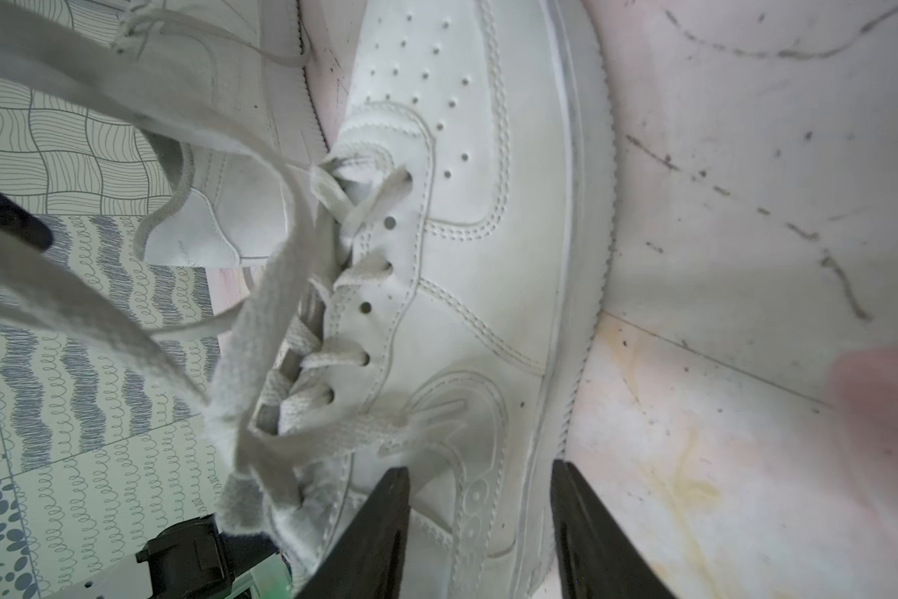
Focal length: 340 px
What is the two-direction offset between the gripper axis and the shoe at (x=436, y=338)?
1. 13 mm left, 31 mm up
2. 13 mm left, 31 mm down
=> 1
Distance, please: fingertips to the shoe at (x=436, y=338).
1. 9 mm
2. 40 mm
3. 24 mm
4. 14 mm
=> 2
